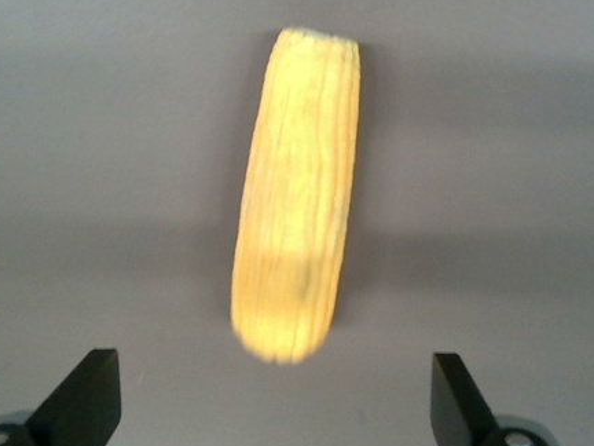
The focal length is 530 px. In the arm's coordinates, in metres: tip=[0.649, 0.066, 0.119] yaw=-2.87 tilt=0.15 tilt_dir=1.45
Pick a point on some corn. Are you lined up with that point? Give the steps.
Corn: pixel (299, 211)
Going straight down, the gripper lands at: (298, 265)
Gap right in the picture ≈ 0.000 m
Gap up in the picture ≈ 0.025 m
Picture right, in the arm's axes = (cos(yaw), sin(yaw)) = (cos(-2.87), sin(-2.87)) = (-0.963, -0.268)
Picture up, in the arm's axes = (-sin(yaw), cos(yaw)) = (0.268, -0.963)
Move = gap right × picture right + gap up × picture up = 0.000 × (-0.963, -0.268) + 0.025 × (0.268, -0.963) = (0.007, -0.024) m
Target = tip + move = (0.649, 0.066) + (0.007, -0.024) = (0.656, 0.042) m
Distance to move = √(0.007² + (-0.024)²) = 0.025 m
Lined up (within 0.02 m)? 0.025 ≥ 0.02, so no
